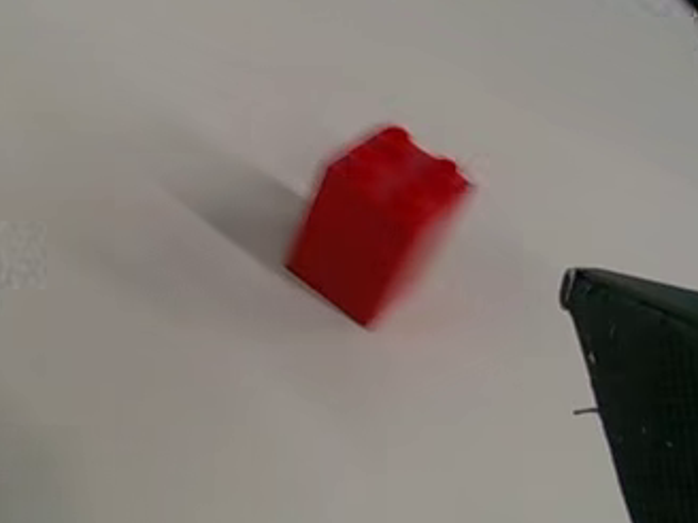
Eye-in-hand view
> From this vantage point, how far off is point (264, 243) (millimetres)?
Approximately 237 millimeters
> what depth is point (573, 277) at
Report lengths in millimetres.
Approximately 108 millimeters
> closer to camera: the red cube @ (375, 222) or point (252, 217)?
The red cube @ (375, 222)
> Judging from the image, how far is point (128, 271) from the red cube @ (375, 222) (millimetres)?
Approximately 64 millimeters
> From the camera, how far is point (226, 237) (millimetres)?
Approximately 234 millimeters
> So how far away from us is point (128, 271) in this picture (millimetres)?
Approximately 213 millimeters
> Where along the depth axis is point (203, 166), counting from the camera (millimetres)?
Approximately 252 millimeters
